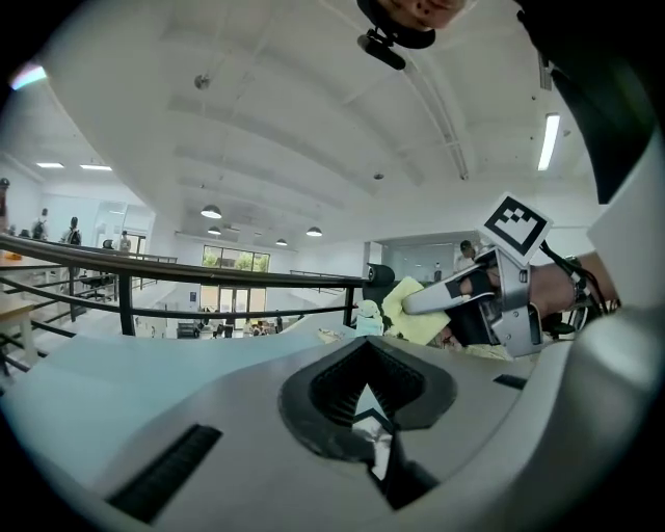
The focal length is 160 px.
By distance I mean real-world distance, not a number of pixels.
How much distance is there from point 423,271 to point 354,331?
458.0cm

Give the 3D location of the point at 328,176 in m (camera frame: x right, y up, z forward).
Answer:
(0.026, 2.376, 4.099)

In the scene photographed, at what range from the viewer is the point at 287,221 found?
6579 mm

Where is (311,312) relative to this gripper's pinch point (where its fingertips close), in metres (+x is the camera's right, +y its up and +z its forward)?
(-0.121, -0.298, 0.907)

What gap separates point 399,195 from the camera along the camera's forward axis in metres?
4.163

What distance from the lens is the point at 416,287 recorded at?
203 mm

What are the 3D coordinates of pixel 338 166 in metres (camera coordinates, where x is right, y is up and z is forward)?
(0.268, 2.445, 3.725)

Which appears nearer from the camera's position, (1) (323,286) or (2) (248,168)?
(1) (323,286)

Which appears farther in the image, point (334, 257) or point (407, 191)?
point (334, 257)

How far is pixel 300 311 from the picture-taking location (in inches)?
38.41

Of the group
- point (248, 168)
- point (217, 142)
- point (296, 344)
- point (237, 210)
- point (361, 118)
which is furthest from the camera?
point (237, 210)

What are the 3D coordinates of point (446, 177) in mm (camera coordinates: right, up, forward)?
(3019, 2122, 3145)

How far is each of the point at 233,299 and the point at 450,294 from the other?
7667mm

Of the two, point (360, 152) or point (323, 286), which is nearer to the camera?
point (323, 286)

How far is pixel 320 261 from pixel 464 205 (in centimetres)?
526.6

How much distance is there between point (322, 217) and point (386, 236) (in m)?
3.199

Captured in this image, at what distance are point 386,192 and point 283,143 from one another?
3.282 meters

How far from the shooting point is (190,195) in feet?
13.444

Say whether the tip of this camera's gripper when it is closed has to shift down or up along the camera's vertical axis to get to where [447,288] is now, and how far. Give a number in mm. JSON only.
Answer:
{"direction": "up", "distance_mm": 21}

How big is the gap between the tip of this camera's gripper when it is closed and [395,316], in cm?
12.4

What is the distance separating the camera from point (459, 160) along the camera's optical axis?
7.455ft

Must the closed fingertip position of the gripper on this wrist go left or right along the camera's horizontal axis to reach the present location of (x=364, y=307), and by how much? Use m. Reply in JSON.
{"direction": "right", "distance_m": 0.104}

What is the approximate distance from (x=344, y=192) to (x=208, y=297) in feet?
22.330

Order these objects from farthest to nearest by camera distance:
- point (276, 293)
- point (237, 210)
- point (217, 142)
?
point (276, 293) → point (237, 210) → point (217, 142)

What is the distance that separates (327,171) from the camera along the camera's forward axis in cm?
390.9

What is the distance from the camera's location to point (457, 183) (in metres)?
2.895

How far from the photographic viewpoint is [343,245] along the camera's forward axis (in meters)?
5.673
